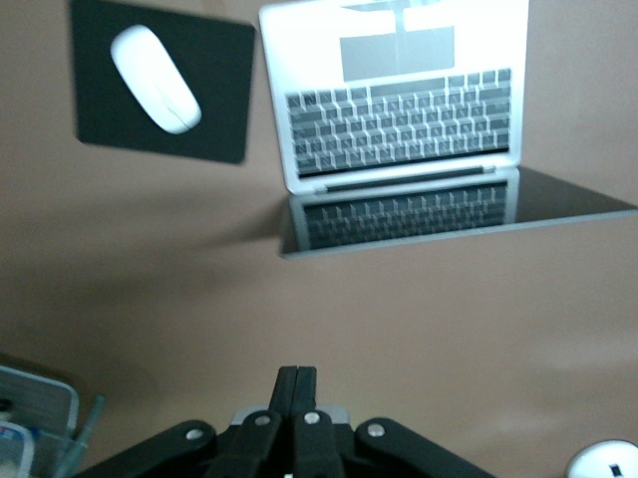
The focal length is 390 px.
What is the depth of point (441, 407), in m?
0.630
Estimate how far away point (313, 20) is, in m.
0.430
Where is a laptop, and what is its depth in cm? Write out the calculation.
Location: (397, 94)
Edge pixels: (276, 122), (523, 84)
Size in pixels = √((523 − 276)² + (122 − 84)²) = 250 px
Physical size ≈ 30.3 cm
Distance from the camera = focal length × physical size ÷ size in pixels = 390 × 30.3 ÷ 250 = 47.3 cm
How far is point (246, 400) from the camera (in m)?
0.608
